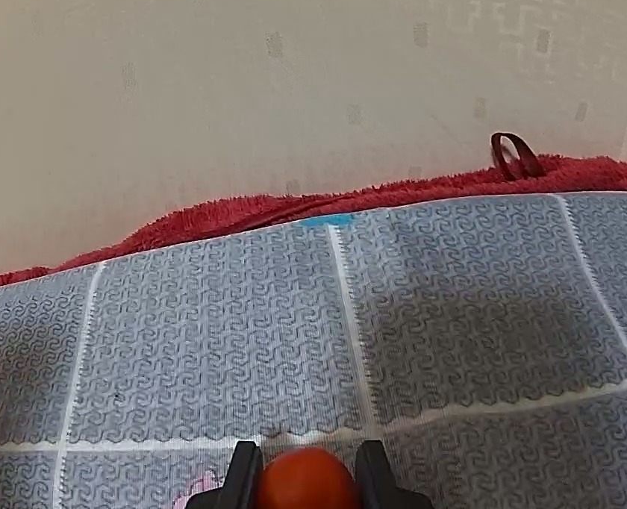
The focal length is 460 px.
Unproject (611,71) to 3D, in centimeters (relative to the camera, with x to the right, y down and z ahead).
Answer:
(17.8, -12.0, 22.0)

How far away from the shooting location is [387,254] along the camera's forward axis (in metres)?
0.20

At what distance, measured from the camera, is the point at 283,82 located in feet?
0.72

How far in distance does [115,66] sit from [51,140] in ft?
0.19

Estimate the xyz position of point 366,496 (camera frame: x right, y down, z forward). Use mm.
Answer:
(12, 53, 91)

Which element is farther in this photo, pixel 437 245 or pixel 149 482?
pixel 437 245

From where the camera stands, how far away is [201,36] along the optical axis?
20.0cm

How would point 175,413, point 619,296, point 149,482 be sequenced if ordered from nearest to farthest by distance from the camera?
1. point 149,482
2. point 175,413
3. point 619,296

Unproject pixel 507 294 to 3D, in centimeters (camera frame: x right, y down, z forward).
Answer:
(8.1, 1.5, 18.0)

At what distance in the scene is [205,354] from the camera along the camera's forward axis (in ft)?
0.56

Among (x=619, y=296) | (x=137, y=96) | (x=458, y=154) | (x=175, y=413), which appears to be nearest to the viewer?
(x=175, y=413)

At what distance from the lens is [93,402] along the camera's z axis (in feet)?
0.52

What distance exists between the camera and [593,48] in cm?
21.2

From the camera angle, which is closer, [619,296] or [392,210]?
[619,296]

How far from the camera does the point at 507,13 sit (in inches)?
7.92

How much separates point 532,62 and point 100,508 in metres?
0.29

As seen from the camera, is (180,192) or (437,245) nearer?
(437,245)

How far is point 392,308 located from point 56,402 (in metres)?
0.14

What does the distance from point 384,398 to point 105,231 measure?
20.1cm

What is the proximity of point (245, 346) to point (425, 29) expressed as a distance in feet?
0.57

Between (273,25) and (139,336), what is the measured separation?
0.509 ft

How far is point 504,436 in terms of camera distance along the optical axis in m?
0.13

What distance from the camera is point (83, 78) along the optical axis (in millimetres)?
203
